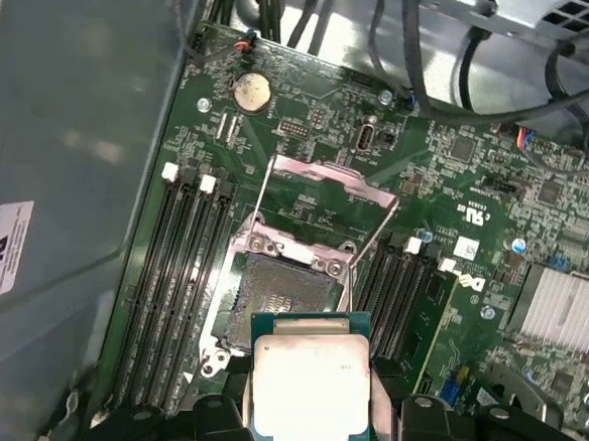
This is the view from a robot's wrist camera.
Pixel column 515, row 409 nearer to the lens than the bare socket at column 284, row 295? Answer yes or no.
yes
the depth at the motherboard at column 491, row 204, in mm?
235
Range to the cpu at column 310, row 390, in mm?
140
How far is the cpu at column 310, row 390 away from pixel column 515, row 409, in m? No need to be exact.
0.06
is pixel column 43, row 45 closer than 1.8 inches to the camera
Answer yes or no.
no
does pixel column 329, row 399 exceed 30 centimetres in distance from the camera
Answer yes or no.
no
